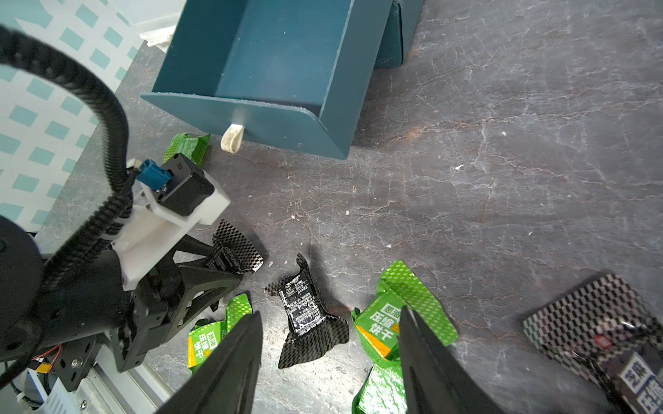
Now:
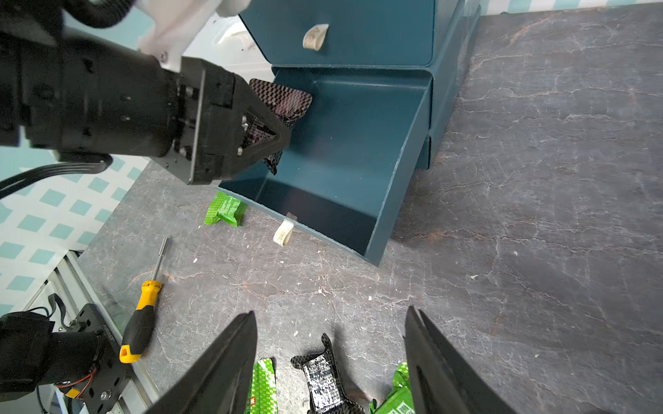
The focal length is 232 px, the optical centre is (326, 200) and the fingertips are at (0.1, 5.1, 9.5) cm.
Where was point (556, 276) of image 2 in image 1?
[549, 148]
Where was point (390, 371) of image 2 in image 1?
[374, 280]
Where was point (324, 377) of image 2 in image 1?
[302, 297]
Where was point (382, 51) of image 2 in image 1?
out of view
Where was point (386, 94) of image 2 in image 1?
out of view
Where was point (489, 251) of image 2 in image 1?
[474, 137]
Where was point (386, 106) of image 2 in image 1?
out of view
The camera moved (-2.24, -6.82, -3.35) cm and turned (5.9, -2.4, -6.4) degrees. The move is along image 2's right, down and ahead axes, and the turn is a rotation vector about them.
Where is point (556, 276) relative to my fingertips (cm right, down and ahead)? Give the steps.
In image 1: (549, 148)
Lens distortion: small, but non-square pixels can throw off triangulation
Depth by eye ≈ 22.3 cm
Right of the camera ≈ 22.2 cm
Down from the camera ≈ 6.9 cm
From the fingertips = (right, down, depth) - fingertips = (22.2, 6.9, 22.3) - (0.1, 5.1, 9.5) = (22.1, 1.8, 12.8) cm
Between the fingers? no
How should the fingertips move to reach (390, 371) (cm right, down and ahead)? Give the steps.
In image 1: (374, 280)
Lens distortion: small, but non-square pixels can throw off triangulation
Depth by eye ≈ 24.0 cm
Right of the camera ≈ 6.7 cm
Down from the camera ≈ 16.5 cm
From the fingertips = (right, down, depth) - fingertips = (6.7, 16.5, 24.0) - (0.1, 5.1, 9.5) = (6.6, 11.4, 14.5) cm
Between the fingers? no
